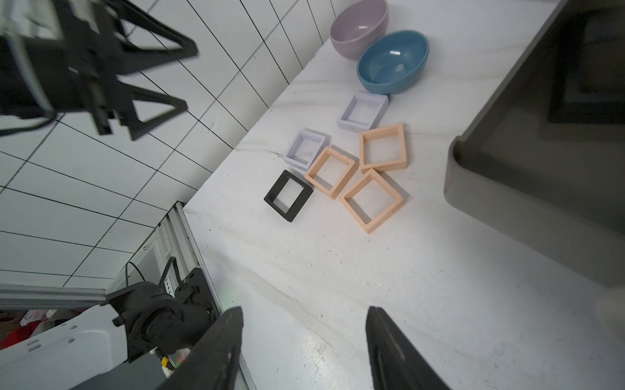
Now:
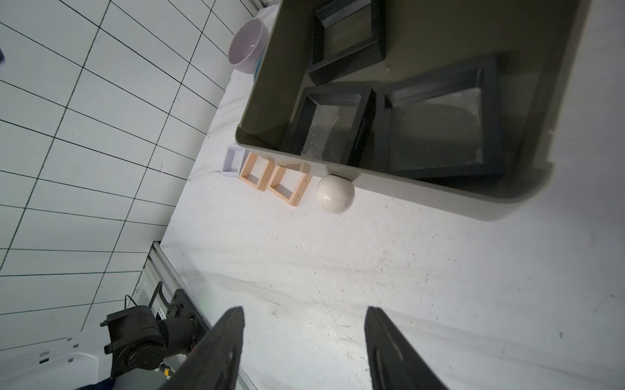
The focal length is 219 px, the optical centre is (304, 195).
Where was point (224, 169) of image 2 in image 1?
[288, 154]
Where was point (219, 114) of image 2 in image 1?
[291, 90]
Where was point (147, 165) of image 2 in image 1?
[200, 118]
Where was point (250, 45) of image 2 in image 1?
[356, 26]
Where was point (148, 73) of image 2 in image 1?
[237, 17]
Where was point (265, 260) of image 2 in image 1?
[319, 282]
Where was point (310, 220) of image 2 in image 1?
[393, 258]
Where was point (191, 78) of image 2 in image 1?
[275, 39]
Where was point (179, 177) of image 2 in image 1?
[225, 143]
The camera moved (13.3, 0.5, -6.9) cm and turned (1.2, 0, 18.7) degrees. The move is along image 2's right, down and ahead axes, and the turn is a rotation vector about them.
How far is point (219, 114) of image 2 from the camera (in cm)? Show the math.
In image 1: (291, 90)
Lens distortion: small, but non-square pixels can throw off triangulation
Estimated depth ~ 61.2 cm
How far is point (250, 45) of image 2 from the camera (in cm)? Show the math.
In image 1: (356, 26)
Lens distortion: small, but non-square pixels can throw off triangulation
Estimated depth ~ 54.1 cm
